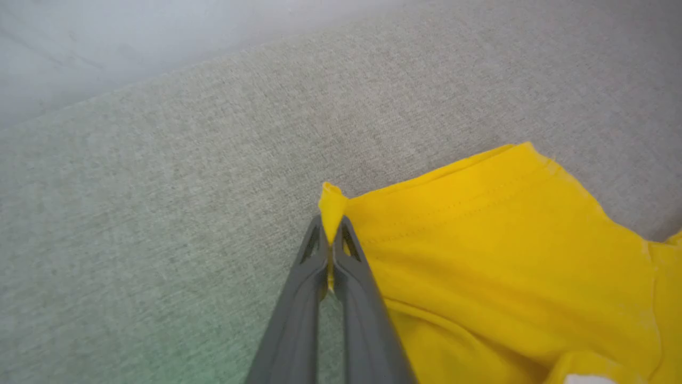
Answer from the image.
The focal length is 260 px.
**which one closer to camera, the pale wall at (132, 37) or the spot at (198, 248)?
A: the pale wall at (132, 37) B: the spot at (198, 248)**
B: the spot at (198, 248)

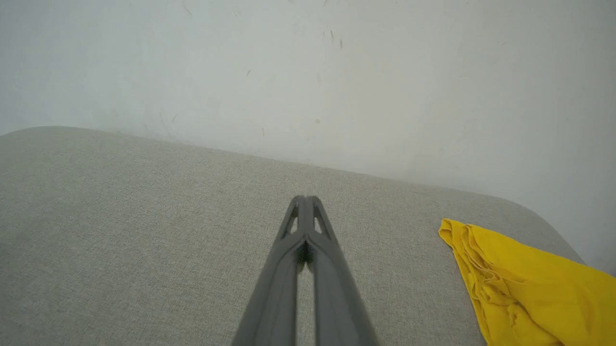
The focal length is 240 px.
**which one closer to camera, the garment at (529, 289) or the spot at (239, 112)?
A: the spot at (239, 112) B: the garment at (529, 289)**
B: the garment at (529, 289)

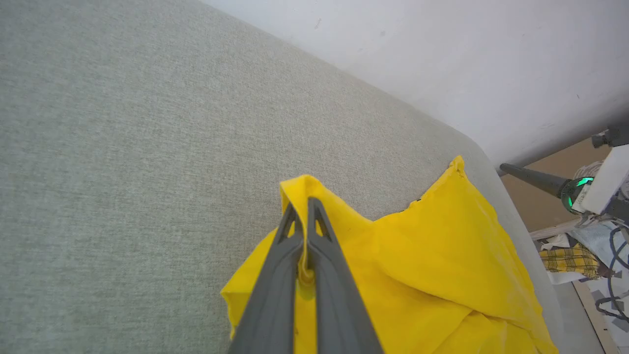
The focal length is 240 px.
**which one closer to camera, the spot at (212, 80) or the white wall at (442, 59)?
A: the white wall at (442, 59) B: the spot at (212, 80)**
B: the spot at (212, 80)

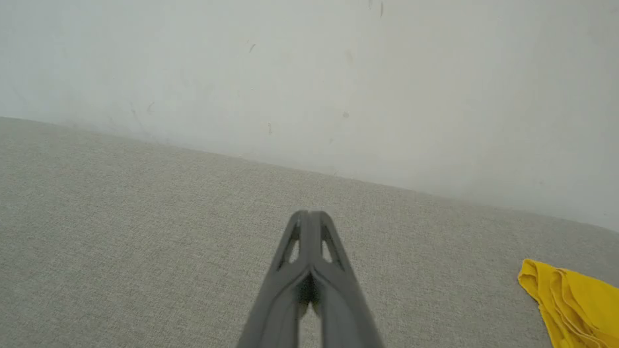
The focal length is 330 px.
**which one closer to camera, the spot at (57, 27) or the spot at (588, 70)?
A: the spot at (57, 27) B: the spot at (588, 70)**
B: the spot at (588, 70)

